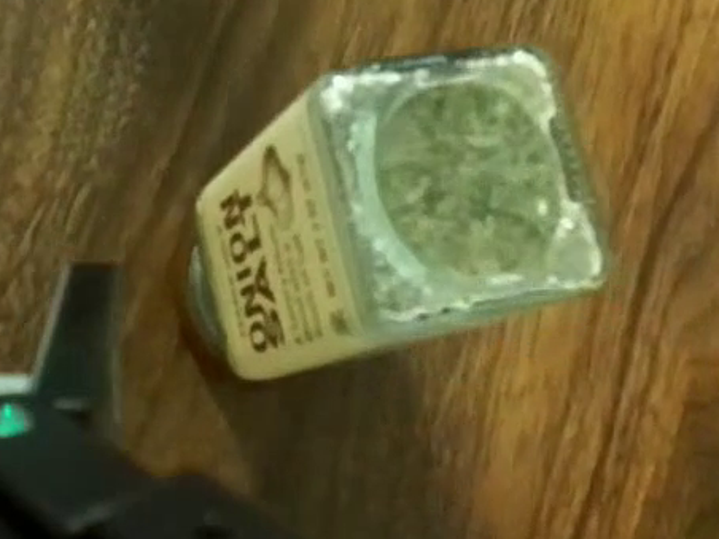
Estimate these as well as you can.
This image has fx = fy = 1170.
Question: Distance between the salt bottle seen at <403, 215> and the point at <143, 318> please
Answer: 4 inches

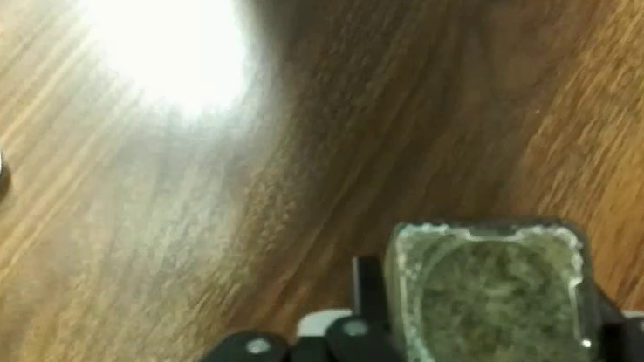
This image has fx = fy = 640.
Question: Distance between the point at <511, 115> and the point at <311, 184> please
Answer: 4 inches

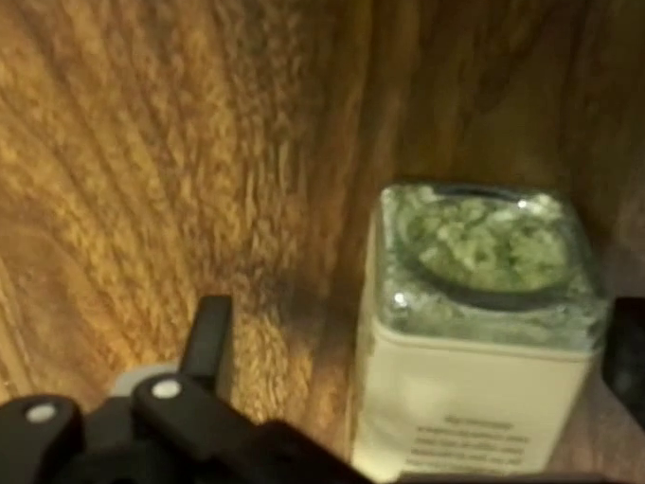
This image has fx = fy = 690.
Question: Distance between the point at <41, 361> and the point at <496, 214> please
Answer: 5 inches

